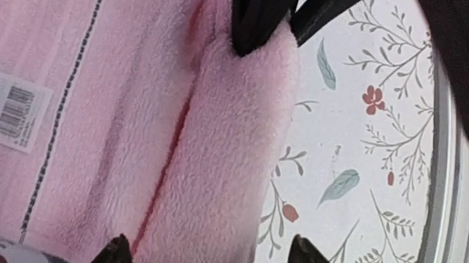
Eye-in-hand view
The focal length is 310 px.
1. Nudging the white tag at (3, 108) sideways with fingers on its right side in the camera's view: toward the gripper or away from the gripper?
Away from the gripper.
2. Would rotating the camera to the right push the pink towel at (93, 112) further from the centre of view?
Yes.
